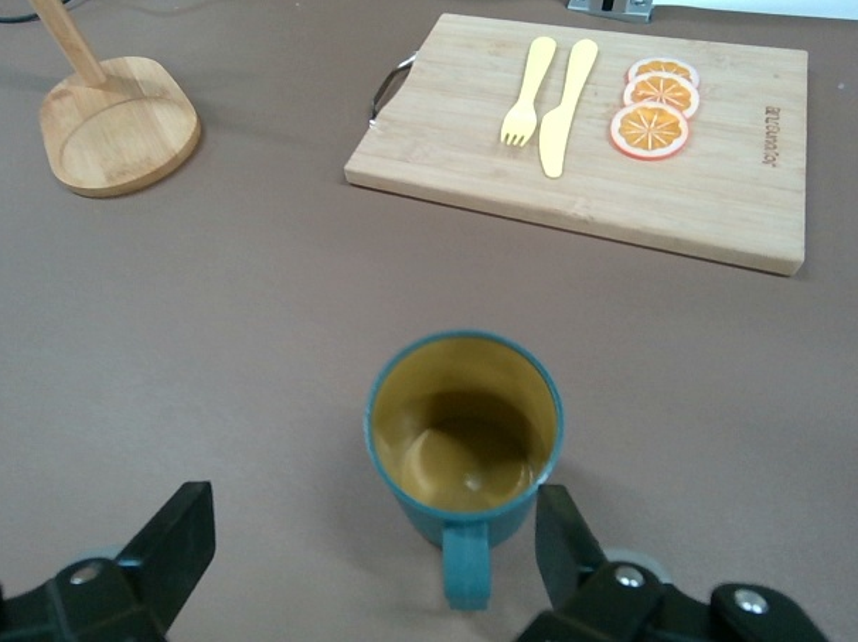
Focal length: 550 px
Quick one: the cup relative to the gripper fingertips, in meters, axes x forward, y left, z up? (0.160, -0.042, -0.001)
